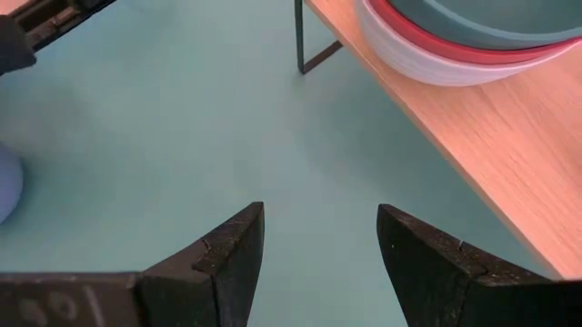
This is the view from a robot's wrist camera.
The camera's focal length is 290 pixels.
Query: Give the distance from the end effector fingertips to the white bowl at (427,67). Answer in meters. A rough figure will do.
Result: approximately 0.13 metres
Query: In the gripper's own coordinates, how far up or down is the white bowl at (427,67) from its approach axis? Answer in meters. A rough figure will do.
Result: up 0.05 metres
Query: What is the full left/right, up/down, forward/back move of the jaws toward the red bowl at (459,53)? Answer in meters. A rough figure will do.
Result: right 0.08 metres, then up 0.06 metres, then forward 0.07 metres
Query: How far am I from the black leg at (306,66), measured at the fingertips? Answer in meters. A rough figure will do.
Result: approximately 0.34 metres
